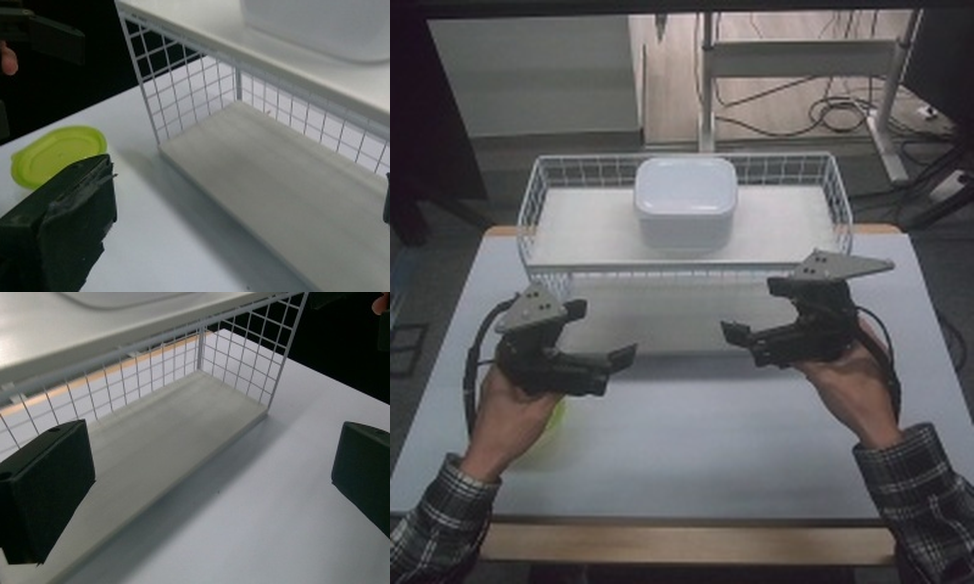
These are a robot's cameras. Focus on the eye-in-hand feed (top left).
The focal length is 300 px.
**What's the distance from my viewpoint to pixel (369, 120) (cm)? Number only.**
13.1

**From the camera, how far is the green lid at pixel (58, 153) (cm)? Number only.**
38.3

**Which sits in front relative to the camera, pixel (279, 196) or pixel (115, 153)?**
pixel (279, 196)

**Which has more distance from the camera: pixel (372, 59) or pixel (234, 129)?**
pixel (234, 129)

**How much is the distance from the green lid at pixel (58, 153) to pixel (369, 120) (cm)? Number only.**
35.1

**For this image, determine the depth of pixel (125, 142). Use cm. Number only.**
46.0

